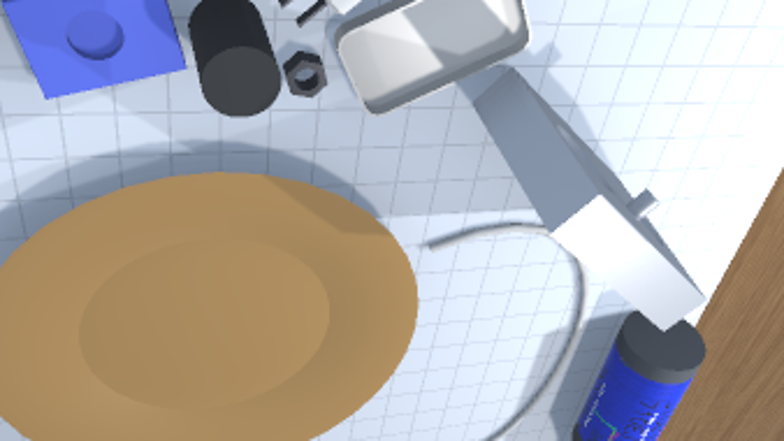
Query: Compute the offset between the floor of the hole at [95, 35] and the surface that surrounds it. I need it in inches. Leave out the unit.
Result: 0.2
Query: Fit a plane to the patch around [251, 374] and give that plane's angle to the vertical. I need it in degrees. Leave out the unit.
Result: 90
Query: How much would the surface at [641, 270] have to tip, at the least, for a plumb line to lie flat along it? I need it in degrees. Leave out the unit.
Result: 90
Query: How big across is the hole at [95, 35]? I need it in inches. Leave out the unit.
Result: 0.9
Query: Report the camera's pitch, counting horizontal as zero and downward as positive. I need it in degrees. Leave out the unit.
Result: 47
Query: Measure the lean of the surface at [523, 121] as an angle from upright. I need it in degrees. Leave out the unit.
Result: 0
